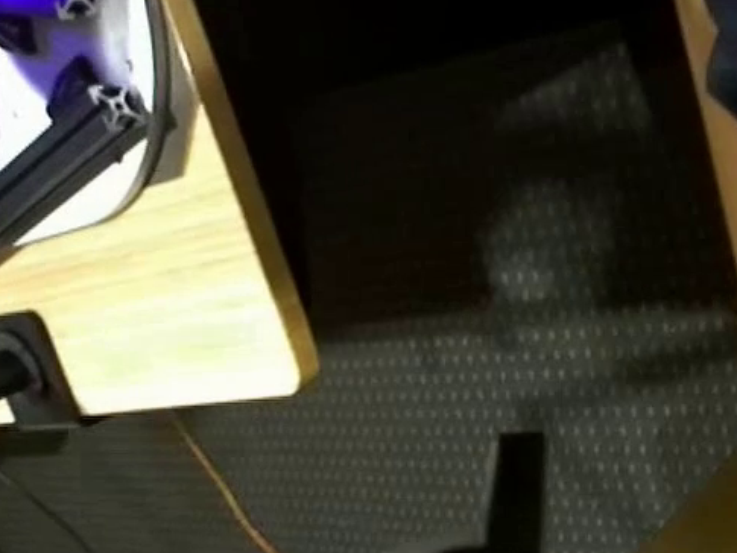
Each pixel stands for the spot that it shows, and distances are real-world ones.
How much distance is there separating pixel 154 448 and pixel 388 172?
2.893ft

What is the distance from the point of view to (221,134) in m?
0.64

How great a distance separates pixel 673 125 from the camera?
1221 millimetres

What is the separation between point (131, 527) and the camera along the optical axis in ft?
7.59

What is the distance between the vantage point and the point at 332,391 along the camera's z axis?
1.76 meters

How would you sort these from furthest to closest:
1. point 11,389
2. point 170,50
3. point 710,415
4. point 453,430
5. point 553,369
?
point 453,430 > point 553,369 > point 710,415 > point 11,389 > point 170,50

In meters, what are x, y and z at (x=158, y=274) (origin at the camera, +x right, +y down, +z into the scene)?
(-0.120, 0.000, 0.701)

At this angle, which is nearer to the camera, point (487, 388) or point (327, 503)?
point (487, 388)

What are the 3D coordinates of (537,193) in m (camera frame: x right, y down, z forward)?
(0.208, -0.103, 1.381)

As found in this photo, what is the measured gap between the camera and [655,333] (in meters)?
1.32

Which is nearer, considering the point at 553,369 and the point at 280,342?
the point at 280,342

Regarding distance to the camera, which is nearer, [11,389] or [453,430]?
[11,389]

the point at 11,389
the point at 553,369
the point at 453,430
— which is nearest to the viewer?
the point at 11,389

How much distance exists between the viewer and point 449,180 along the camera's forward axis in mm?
1470

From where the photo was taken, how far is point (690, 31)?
735 mm

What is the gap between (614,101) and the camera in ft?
4.15

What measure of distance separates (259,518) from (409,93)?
887 mm

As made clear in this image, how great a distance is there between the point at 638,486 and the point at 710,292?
30.6 centimetres

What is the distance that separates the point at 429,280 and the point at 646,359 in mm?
344

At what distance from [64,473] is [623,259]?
1.48 metres

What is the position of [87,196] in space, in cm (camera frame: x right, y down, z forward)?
(-15.7, -4.4, 70.0)

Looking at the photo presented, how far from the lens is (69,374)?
0.80 metres

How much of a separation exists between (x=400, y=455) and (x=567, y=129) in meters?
0.61
